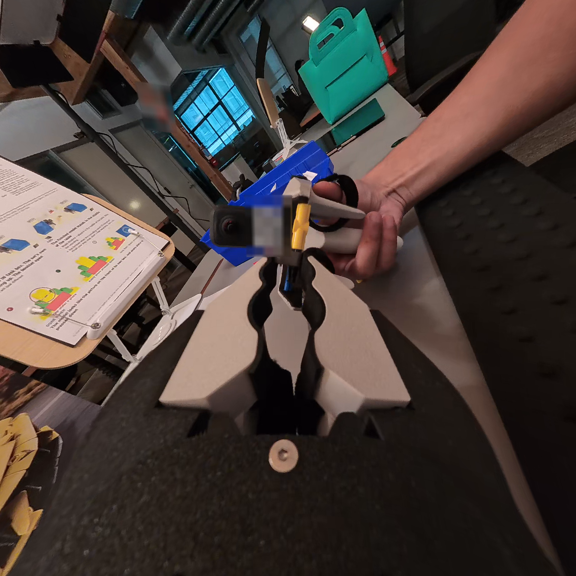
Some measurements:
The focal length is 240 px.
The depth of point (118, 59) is 336 cm.
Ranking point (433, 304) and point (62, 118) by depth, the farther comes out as point (62, 118).
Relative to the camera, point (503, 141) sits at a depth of 24 cm.
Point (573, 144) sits 26 cm from the camera.
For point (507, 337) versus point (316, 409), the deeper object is point (316, 409).
